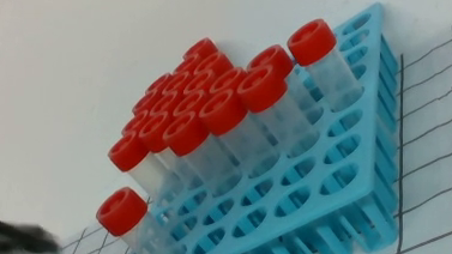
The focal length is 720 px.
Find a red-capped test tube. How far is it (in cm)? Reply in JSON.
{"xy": [227, 118], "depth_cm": 43.9}
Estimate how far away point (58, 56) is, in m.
0.640
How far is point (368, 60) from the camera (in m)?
0.488
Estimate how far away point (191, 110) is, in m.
0.467
